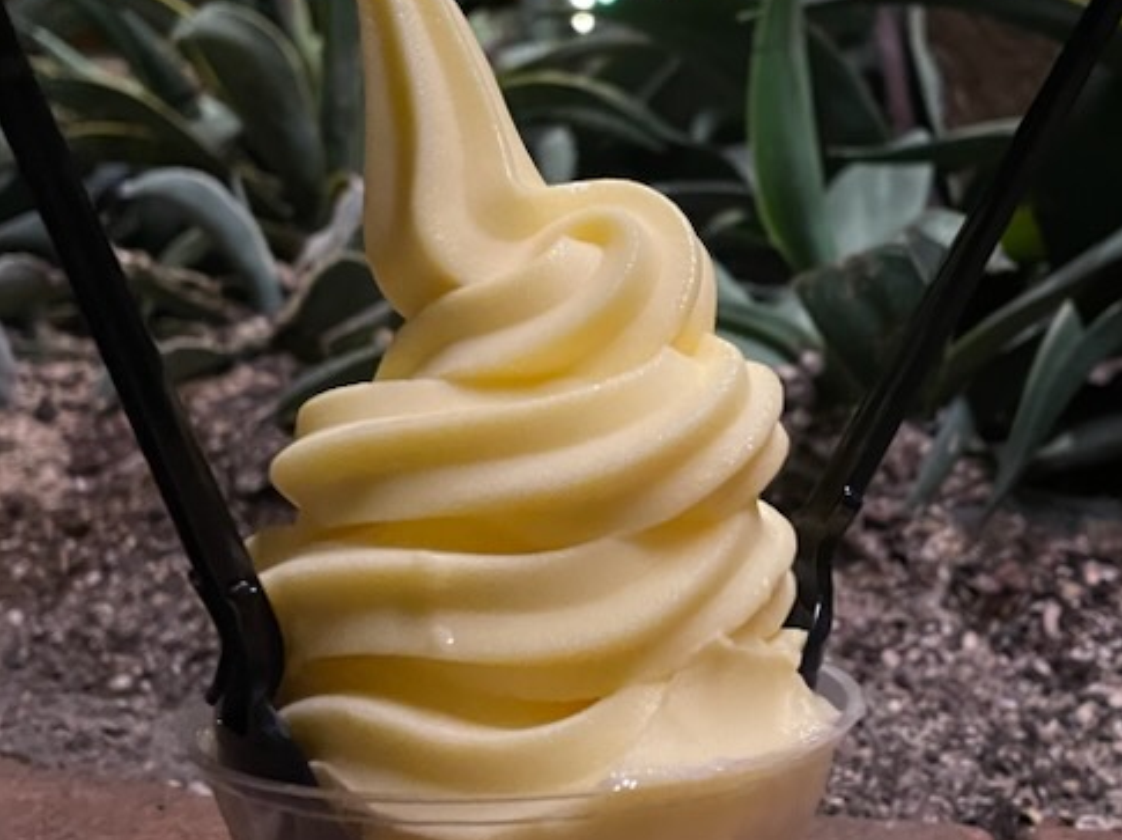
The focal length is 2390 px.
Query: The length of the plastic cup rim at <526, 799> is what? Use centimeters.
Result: 8.7 centimeters.
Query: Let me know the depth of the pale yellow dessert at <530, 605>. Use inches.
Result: 13.1 inches.
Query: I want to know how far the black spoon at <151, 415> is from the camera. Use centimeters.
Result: 32.3 centimeters.
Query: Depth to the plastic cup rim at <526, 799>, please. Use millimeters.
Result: 317 millimeters.
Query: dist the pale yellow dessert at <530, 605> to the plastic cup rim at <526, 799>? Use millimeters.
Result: 29 millimeters.
